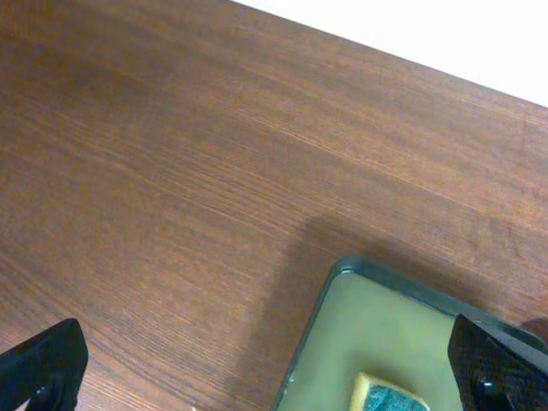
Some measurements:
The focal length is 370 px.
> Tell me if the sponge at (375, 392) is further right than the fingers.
Yep.
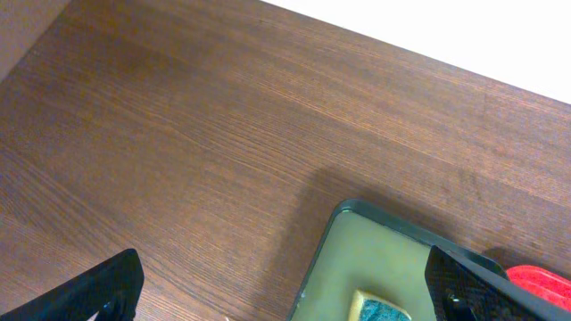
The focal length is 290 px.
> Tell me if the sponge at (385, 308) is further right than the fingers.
Yep.
